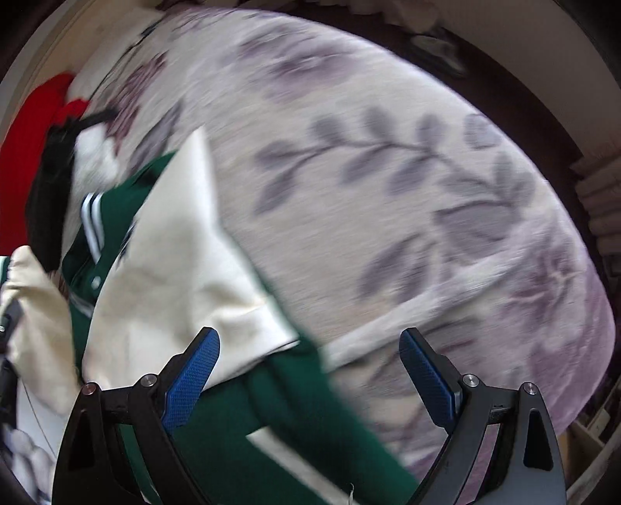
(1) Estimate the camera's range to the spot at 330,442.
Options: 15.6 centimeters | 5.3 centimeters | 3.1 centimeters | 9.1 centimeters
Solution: 15.6 centimeters
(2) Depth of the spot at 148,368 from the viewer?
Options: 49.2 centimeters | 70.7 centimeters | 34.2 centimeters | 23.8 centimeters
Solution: 23.8 centimeters
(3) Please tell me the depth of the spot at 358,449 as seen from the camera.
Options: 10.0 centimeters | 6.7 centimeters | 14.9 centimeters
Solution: 14.9 centimeters
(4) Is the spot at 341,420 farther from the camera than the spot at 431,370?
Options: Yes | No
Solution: Yes
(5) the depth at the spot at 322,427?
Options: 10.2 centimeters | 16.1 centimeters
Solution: 16.1 centimeters
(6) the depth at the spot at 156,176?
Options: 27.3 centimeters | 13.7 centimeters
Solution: 27.3 centimeters
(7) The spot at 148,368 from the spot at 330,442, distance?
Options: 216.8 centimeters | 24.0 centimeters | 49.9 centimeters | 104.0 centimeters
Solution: 24.0 centimeters
